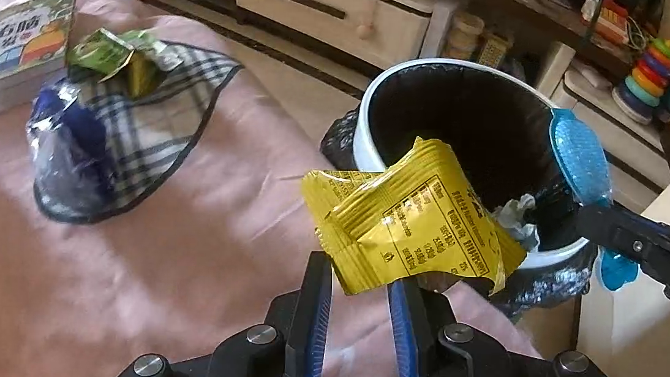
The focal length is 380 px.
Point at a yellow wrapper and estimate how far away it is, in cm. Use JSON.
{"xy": [416, 217], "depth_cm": 10.8}
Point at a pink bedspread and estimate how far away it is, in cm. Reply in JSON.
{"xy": [45, 298], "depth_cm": 13.8}
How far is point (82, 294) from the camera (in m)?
0.147
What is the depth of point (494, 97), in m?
0.327
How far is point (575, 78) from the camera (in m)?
0.897
